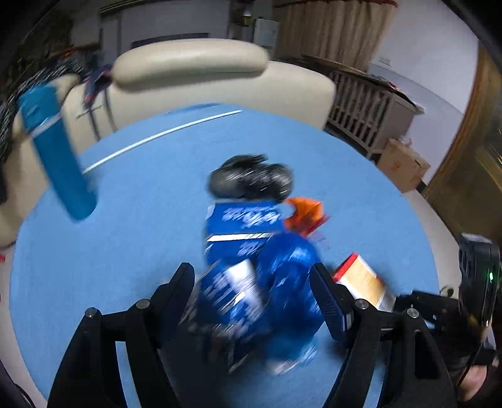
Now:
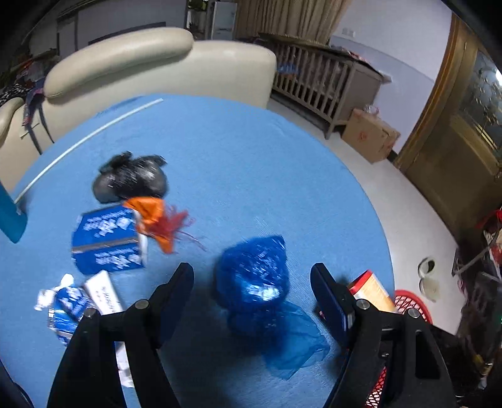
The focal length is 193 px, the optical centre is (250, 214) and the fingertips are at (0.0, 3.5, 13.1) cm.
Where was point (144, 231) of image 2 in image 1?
[288, 227]
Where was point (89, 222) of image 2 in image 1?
[227, 213]
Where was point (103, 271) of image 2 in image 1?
[247, 261]
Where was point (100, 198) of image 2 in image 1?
[221, 192]
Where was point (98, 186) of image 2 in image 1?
[222, 181]
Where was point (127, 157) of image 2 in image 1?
[258, 160]
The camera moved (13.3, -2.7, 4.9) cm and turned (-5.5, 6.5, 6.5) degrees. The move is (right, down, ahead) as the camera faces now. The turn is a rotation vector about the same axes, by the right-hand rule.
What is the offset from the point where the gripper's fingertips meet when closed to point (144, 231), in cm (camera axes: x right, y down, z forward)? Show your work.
In image 1: (288, 227)
Lens distortion: too large to triangulate
Depth ≈ 19.5 cm
Right of the camera ≈ -11.9 cm
Down from the camera ≈ 1.9 cm
Offset = (right, down, depth) - fingertips = (-11.9, 1.9, 19.5) - (0.0, 3.5, 13.1) = (-11.9, -1.6, 6.4) cm
Is that point where the fingertips would close? no
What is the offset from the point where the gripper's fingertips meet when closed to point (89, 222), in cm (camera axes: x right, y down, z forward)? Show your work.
In image 1: (227, 213)
Lens distortion: too large to triangulate
Depth ≈ 16.6 cm
Right of the camera ≈ -18.5 cm
Down from the camera ≈ 0.9 cm
Offset = (right, down, depth) - fingertips = (-18.5, 0.9, 16.6) - (0.0, 3.5, 13.1) = (-18.5, -2.6, 3.5) cm
Is that point where the fingertips would close? no
